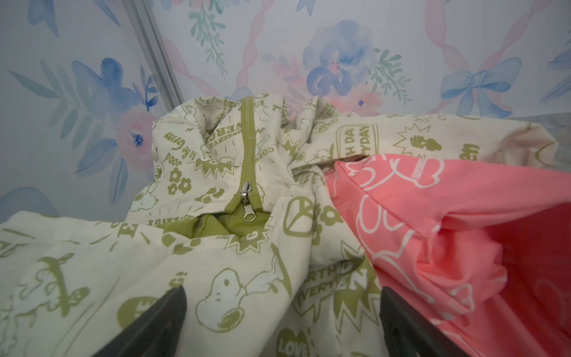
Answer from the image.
How far does the cloth at (461, 228) sit from the gripper fingertips in centimetres? Leave out the unit.
9.8
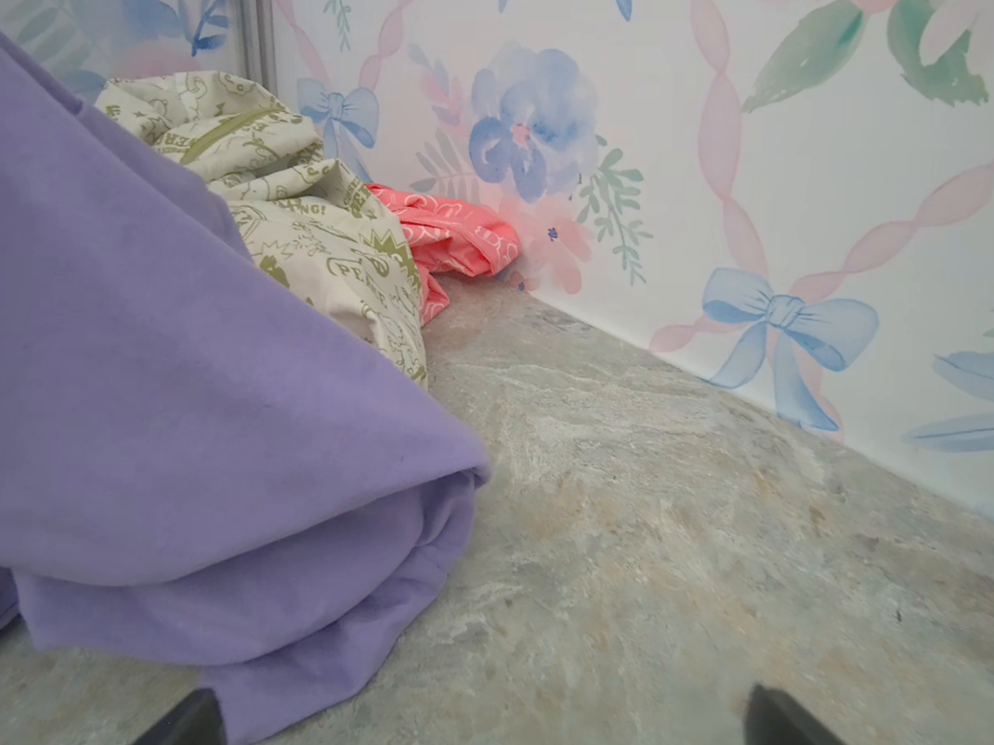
How far does the lilac cloth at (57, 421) sit from the gripper fingertips in centimetres? Leave out the unit.
18.0
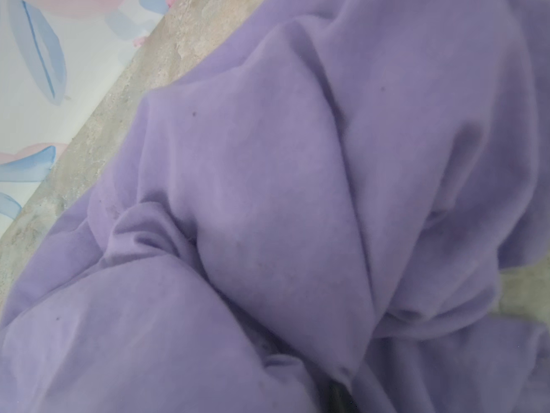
How far does the lilac cloth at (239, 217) sit from the gripper fingertips in centimetres? Leave out the unit.
5.8
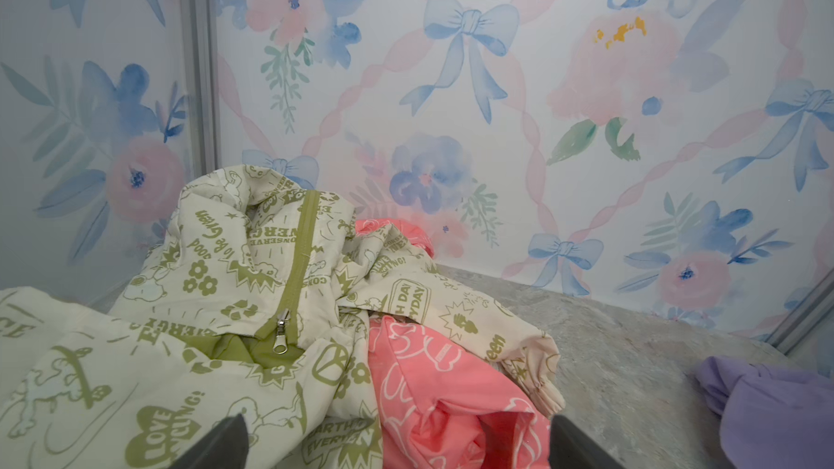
How far does the cloth at (465, 433) sit from the gripper fingertips in centimetres? Leave out the unit.
14.3
